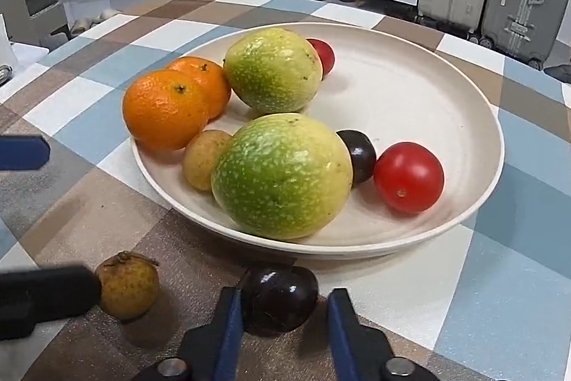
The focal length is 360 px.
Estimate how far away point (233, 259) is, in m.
0.147
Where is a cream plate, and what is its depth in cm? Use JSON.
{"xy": [390, 89], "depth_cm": 21.6}
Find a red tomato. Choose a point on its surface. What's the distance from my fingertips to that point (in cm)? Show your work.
Where the fingertips would meet: pixel (286, 313), depth ≈ 12.9 cm
Red tomato: pixel (409, 172), depth ≈ 13.5 cm
Ahead = object depth - fingertip depth = 13.5 - 12.9 = 0.6 cm
Right of the fingertips ≈ 4.9 cm
Down from the fingertips ≈ -5.3 cm
Straight-line distance = √(ahead² + right² + down²) = √(0.6² + 4.9² + (-5.3)²) = 7.2 cm
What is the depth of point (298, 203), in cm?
11.8
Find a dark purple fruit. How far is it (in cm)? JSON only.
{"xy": [277, 295], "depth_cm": 11.4}
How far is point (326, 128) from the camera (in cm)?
12.6
